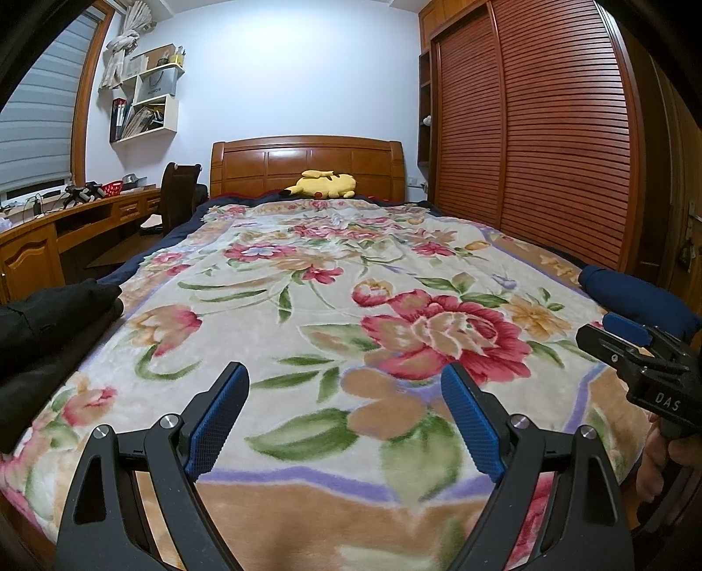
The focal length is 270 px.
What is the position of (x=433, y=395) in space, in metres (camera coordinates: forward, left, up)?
(0.251, -0.090, -0.101)

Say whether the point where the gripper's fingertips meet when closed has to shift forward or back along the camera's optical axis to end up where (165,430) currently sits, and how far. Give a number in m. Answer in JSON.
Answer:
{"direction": "back", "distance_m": 0.071}

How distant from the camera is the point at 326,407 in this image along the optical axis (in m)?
0.240

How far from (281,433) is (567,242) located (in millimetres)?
1019

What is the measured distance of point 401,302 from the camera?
0.462 meters

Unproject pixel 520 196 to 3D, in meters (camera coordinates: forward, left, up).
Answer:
(0.906, -0.735, 0.412)

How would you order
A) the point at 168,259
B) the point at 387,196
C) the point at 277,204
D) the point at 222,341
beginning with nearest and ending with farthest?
the point at 222,341
the point at 168,259
the point at 277,204
the point at 387,196

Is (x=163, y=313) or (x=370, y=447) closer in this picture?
(x=370, y=447)

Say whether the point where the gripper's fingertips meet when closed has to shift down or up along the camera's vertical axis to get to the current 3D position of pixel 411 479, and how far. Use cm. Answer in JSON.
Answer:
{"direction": "down", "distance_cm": 9.9}

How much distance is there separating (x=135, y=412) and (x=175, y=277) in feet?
1.370

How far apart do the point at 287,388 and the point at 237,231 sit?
2.938 ft

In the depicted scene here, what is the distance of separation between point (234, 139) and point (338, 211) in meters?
1.030

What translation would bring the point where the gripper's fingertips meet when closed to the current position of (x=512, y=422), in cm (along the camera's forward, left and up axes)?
(-6.7, -5.1, -0.4)

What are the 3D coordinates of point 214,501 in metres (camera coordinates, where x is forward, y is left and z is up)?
(0.136, 0.094, -0.149)

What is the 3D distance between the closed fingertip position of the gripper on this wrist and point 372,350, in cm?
20.9

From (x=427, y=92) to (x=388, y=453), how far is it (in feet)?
7.262

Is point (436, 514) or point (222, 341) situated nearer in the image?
point (436, 514)

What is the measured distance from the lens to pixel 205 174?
1.654 metres

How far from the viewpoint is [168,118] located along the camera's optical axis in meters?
1.299

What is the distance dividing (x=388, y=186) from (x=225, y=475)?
6.528 feet

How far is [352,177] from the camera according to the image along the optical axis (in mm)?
1796

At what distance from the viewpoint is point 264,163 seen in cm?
166.0

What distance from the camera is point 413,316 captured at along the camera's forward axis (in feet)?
1.374

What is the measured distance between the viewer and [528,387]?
0.814 ft

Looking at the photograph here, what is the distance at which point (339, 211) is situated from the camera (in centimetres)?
142.1

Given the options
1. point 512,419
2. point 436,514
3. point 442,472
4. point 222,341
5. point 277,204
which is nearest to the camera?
point 512,419

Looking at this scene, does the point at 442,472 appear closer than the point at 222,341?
Yes
